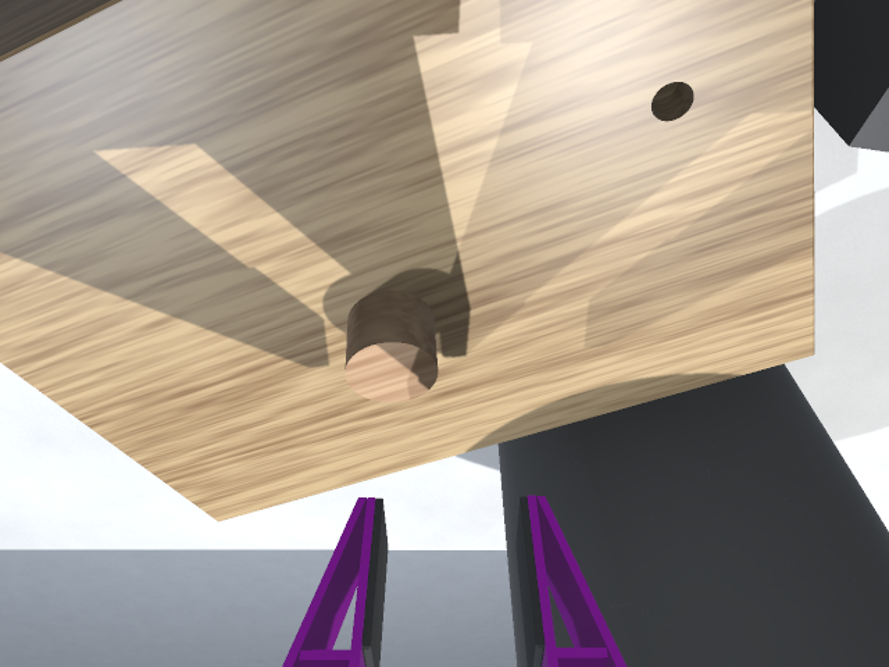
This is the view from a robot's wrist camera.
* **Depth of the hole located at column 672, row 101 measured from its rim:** 0.7 cm
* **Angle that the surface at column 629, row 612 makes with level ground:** 88 deg
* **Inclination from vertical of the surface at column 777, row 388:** 3 deg
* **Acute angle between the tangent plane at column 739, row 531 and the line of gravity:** 2 deg
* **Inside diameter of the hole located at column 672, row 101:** 0.7 cm
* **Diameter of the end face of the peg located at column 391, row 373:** 1.7 cm
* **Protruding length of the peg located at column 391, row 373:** 1.4 cm
